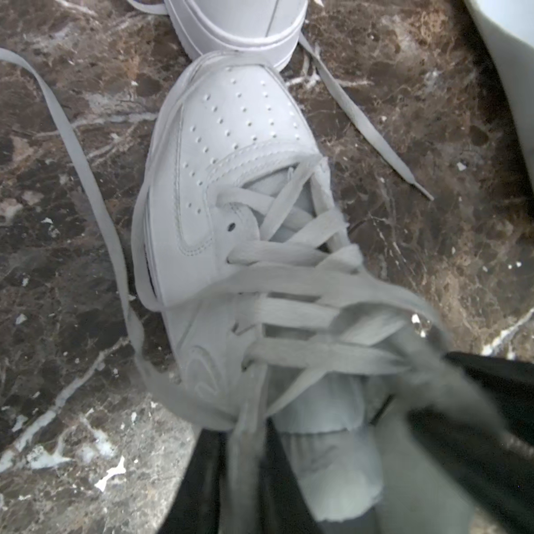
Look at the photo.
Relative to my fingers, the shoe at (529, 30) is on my right.
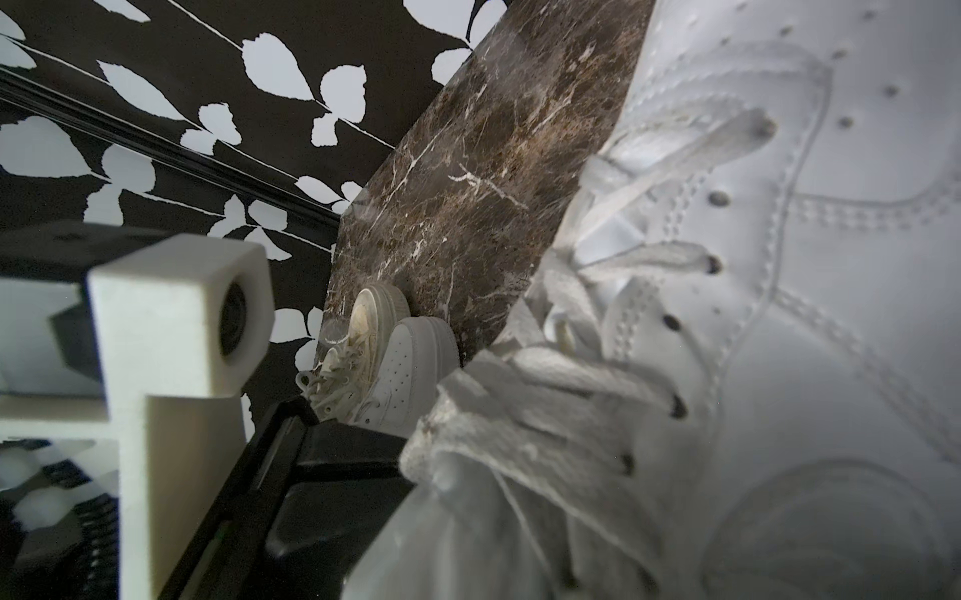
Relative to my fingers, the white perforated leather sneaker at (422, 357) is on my left.
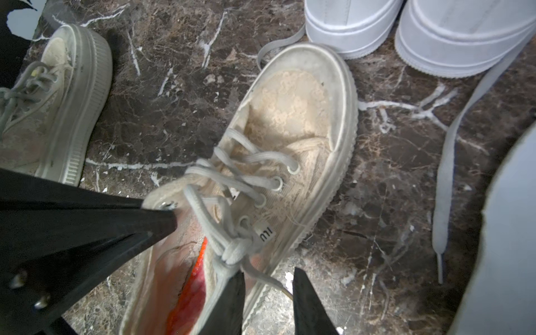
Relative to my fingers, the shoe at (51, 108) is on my left.
